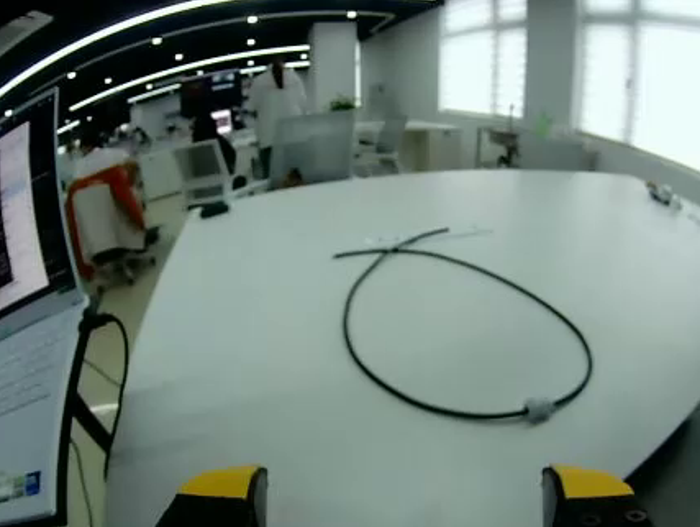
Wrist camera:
Operator: Distance of the point at column 441, row 398 from the lens? In centimetres, please.
Robot: 32.1 cm
Operator: What depth does the camera see the point at column 320, row 196 at? In centimetres, please.
Robot: 91.0 cm
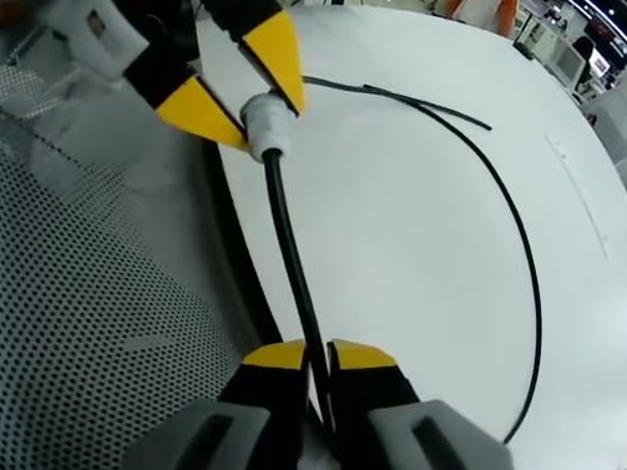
Operator: Distance of the point at column 536, row 210 from the lens? In centimetres, please.
Robot: 26.5 cm
Operator: What depth does the camera see the point at column 522, row 355 at? In centimetres, please.
Robot: 19.2 cm
